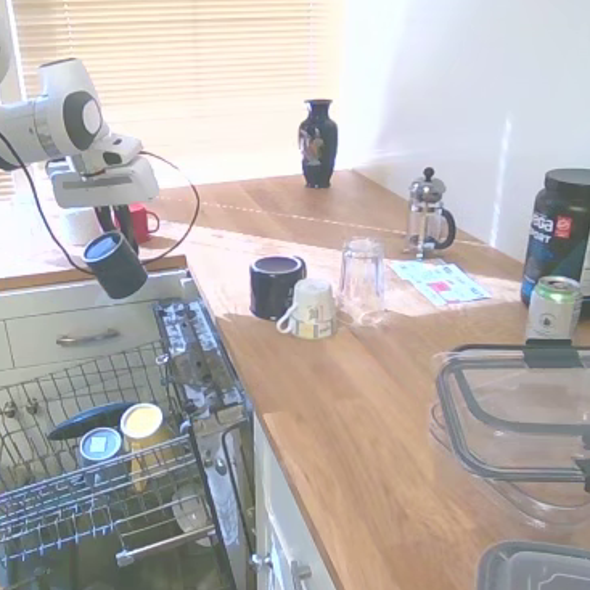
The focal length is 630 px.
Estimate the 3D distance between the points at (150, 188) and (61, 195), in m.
0.18
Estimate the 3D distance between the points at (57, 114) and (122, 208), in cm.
23.9
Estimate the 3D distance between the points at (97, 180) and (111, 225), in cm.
9.3
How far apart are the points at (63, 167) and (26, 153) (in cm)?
16.5
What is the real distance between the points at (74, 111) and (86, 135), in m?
0.04
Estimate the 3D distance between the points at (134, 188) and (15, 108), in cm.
23.2
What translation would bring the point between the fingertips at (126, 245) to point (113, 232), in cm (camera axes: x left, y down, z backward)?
2.1, -2.3, 2.2
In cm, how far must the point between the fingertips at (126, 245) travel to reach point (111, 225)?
5.0
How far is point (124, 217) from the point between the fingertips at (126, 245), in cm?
6.6
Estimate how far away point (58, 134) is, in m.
0.93
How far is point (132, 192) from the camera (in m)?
1.08
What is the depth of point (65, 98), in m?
0.94
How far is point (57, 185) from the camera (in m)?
1.14
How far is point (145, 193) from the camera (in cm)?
107.6
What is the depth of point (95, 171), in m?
1.08
